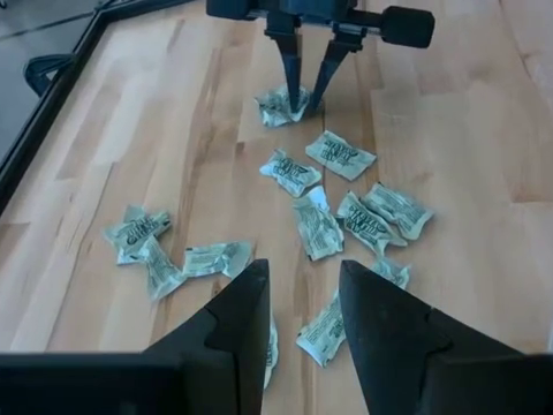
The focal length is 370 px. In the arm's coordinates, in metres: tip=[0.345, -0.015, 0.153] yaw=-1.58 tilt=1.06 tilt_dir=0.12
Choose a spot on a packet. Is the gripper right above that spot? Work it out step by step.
Packet: at (280, 110)
Where the gripper would land: (348, 397)
Offset right in the picture: about -0.030 m
Offset up in the picture: about 0.260 m
Picture right, in the arm's axes = (cos(yaw), sin(yaw)) = (cos(-1.58), sin(-1.58)) = (-0.009, -1.000)
Picture up, in the arm's axes = (-sin(yaw), cos(yaw)) = (1.000, -0.009)
Move = offset right * picture right + offset up * picture up = -0.030 * (-0.009, -1.000) + 0.260 * (1.000, -0.009) = (0.260, 0.028) m
Target = tip + move = (0.345, -0.015) + (0.260, 0.028) = (0.605, 0.013) m
Distance to move = sqrt(0.260^2 + 0.028^2) = 0.262 m
Lined up (within 0.02 m)? 0.262 >= 0.02, so no
